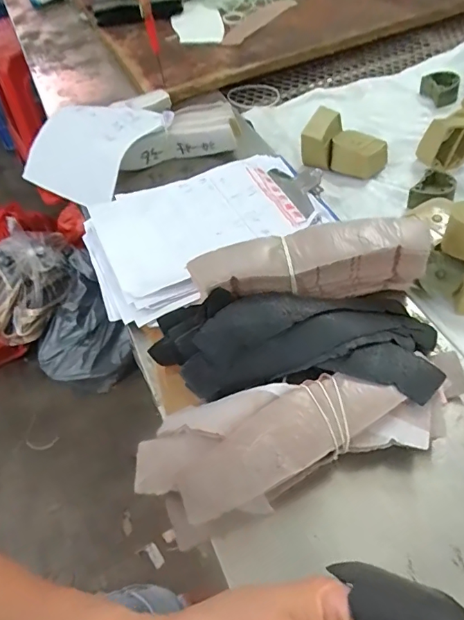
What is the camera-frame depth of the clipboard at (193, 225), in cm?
47.4
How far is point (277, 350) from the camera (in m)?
0.333
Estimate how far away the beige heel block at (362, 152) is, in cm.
53.8
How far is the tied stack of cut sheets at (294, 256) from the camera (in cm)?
37.9
